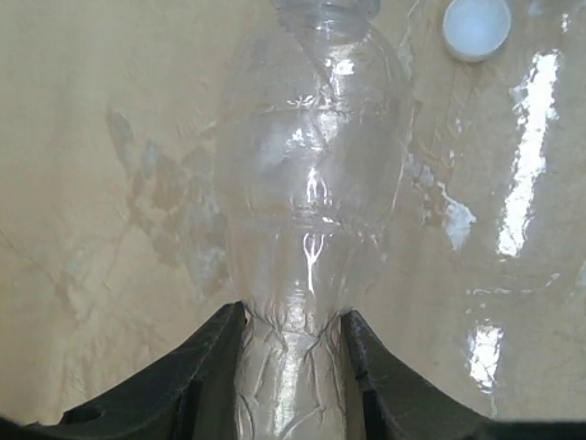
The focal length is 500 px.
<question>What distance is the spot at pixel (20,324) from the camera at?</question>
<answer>0.295 metres</answer>
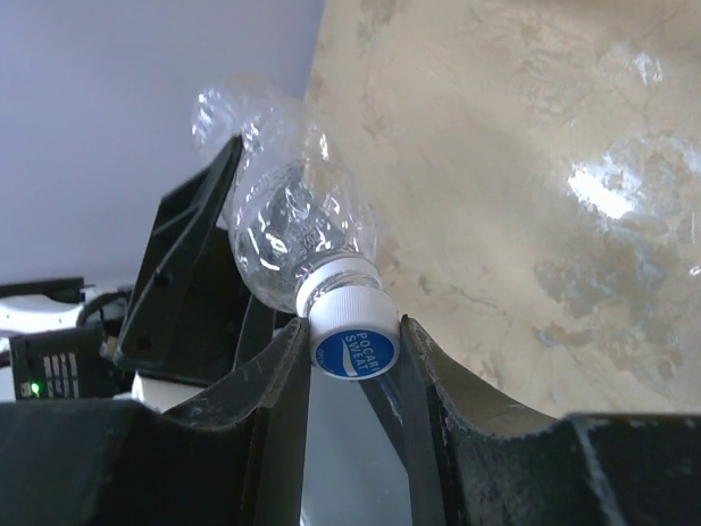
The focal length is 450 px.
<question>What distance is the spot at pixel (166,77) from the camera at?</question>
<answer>0.651 metres</answer>
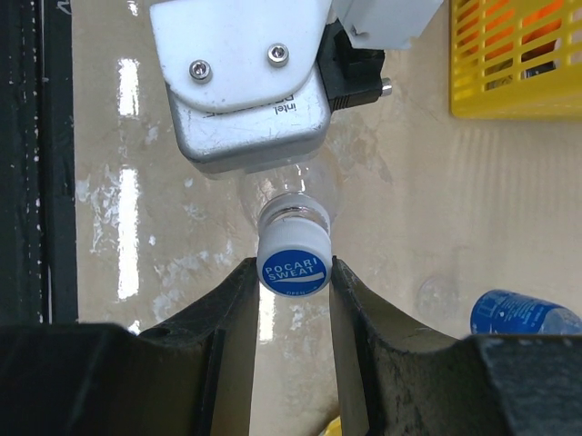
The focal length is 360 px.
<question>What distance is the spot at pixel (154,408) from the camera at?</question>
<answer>0.048 metres</answer>
